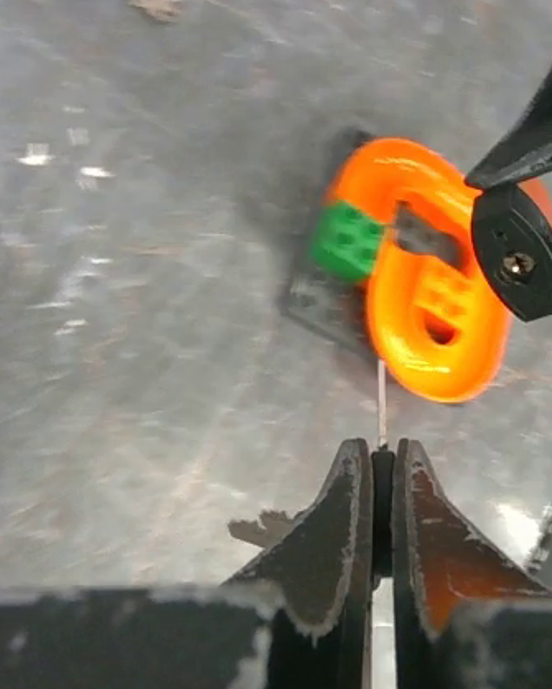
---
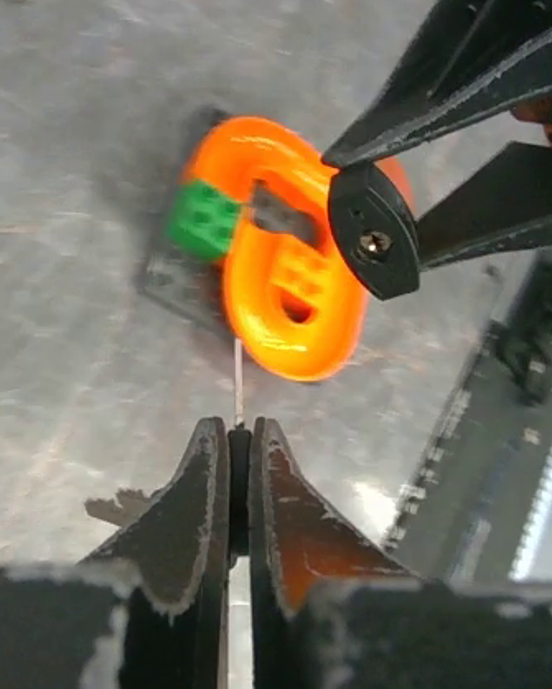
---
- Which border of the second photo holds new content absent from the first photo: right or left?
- right
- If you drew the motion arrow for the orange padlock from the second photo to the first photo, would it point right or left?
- right
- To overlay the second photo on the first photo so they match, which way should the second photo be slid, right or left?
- right
